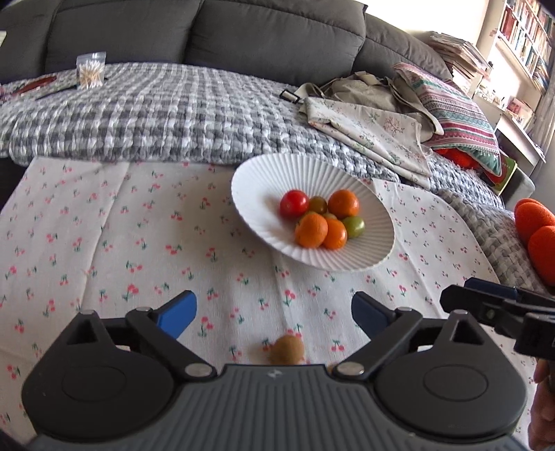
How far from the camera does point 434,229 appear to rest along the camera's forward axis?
16.02 inches

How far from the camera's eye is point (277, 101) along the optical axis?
55.0cm

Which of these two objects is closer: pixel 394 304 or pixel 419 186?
pixel 394 304

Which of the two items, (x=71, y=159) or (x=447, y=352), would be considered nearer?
(x=447, y=352)

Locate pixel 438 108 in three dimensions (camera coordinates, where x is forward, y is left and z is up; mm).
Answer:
(569, -476, 360)

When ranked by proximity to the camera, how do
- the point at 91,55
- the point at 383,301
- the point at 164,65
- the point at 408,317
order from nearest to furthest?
the point at 408,317
the point at 383,301
the point at 91,55
the point at 164,65

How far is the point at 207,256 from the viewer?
262 mm

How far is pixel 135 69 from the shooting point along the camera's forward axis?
54.6cm

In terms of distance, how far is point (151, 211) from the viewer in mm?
285

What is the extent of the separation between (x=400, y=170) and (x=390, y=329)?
0.483 meters

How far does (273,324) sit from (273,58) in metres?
0.794

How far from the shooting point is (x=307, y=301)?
0.835ft

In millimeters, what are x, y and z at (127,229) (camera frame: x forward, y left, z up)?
(257, 164, 4)

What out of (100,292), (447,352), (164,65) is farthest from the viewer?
(164,65)

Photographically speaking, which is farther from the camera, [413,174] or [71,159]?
[413,174]

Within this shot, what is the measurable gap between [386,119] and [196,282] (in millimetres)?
590

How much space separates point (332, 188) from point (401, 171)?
211 mm

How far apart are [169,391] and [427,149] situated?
72.0cm

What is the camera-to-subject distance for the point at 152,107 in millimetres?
350

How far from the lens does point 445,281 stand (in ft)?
1.067

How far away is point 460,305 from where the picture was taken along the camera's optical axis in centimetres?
12.8

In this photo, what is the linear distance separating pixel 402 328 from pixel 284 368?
4.6 centimetres

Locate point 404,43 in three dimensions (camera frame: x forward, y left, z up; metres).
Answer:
(0.761, -0.547, 0.793)
